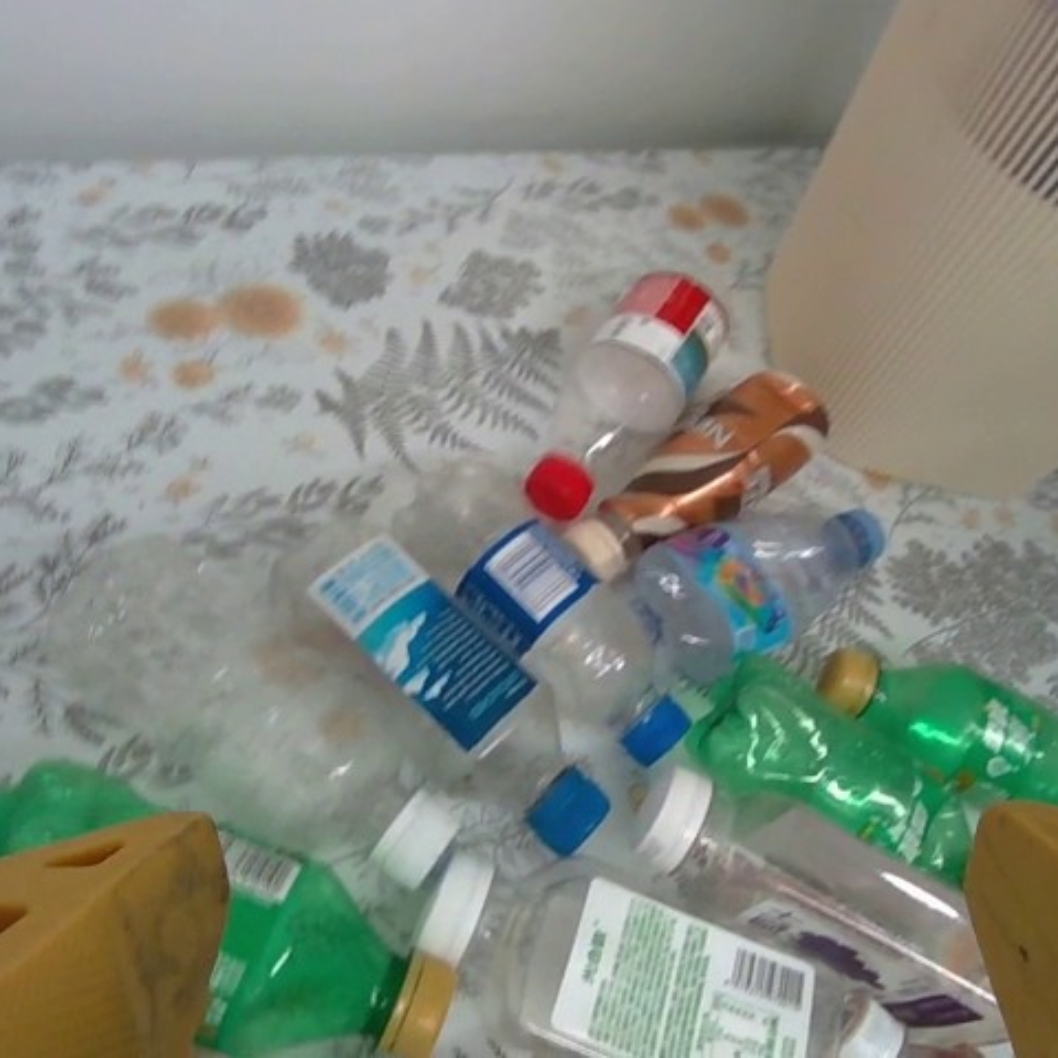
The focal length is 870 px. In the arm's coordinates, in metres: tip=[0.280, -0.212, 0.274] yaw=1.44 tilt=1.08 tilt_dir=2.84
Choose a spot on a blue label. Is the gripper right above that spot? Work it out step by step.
Blue label: at (435, 651)
Going straight down, the gripper lands at: (384, 1037)
Gap right in the picture: about 0.001 m
Gap up in the picture: about 0.127 m
Picture right, in the arm's axes = (cos(yaw), sin(yaw)) = (cos(1.44), sin(1.44)) = (0.130, 0.991)
Picture up, in the arm's axes = (-sin(yaw), cos(yaw)) = (-0.991, 0.130)
Move = gap right * picture right + gap up * picture up = 0.001 * (0.130, 0.991) + 0.127 * (-0.991, 0.130) = (-0.126, 0.018) m
Target = tip + move = (0.280, -0.212) + (-0.126, 0.018) = (0.154, -0.194) m
Distance to move = sqrt((-0.126)^2 + 0.018^2) = 0.127 m
Lined up (within 0.02 m)? 0.127 >= 0.02, so no
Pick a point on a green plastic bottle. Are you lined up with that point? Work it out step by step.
Green plastic bottle: at (772, 739)
Going straight down, the gripper lands at: (384, 1037)
Gap right in the picture: about 0.144 m
Gap up in the picture: about 0.110 m
Picture right, in the arm's axes = (cos(yaw), sin(yaw)) = (cos(1.44), sin(1.44)) = (0.130, 0.991)
Picture up, in the arm's axes = (-sin(yaw), cos(yaw)) = (-0.991, 0.130)
Move = gap right * picture right + gap up * picture up = 0.144 * (0.130, 0.991) + 0.110 * (-0.991, 0.130) = (-0.090, 0.157) m
Target = tip + move = (0.280, -0.212) + (-0.090, 0.157) = (0.190, -0.055) m
Distance to move = sqrt((-0.090)^2 + 0.157^2) = 0.181 m
Lined up (within 0.02 m)? 0.181 >= 0.02, so no
